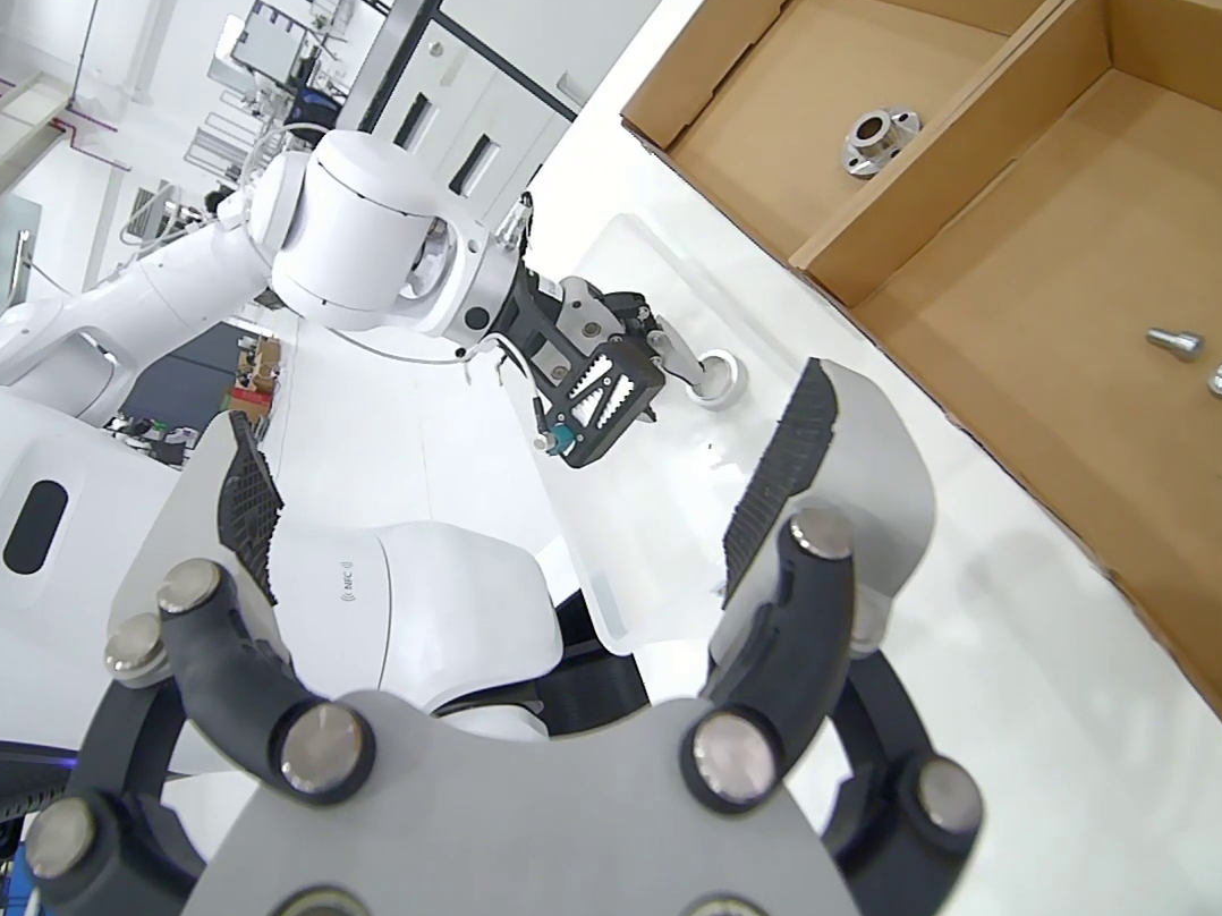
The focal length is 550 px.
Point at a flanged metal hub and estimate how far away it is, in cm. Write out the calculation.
Position in the image: (875, 138)
Edge pixels: (845, 168), (905, 110)
Size in pixels = √((905 - 845)² + (168 - 110)²) = 83 px
True size ≈ 5.6 cm
Distance = focal length · true size / size in pixels = 550 · 5.6 / 83 = 37.1 cm
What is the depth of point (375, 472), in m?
2.883
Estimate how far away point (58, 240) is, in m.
5.250
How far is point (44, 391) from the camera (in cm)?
45.0
